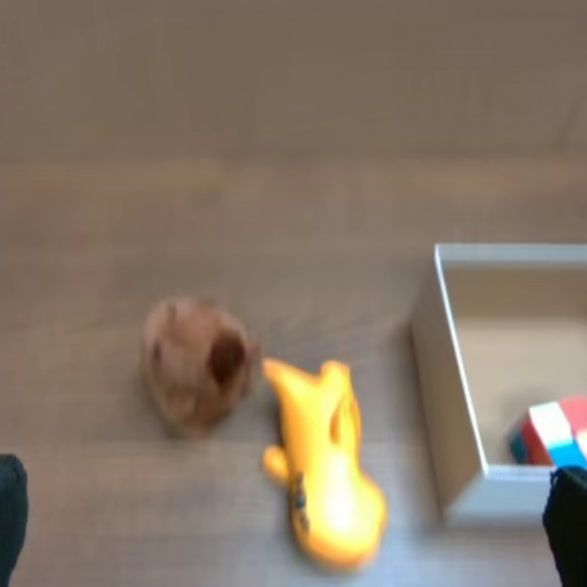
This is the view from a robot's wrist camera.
need to line the fingers up with the brown plush toy near (199, 351), which way, left or right?
I'm going with left.
Would you say the yellow toy near (338, 498) is left or right of the gripper?
Pretty sure it's right.
To aim straight at the yellow toy near (338, 498), how far up or down in the gripper frame should the gripper travel?
You need 203 millimetres down.
side-to-side offset of the colour cube from fingertips
Looks like 200 millimetres right.
What's the forward offset of the colour cube from the fingertips along the tool axis?
Still 232 millimetres.
Quick check: fingertips to the brown plush toy near (199, 351), along the approach axis, how far?
About 246 millimetres, forward only.
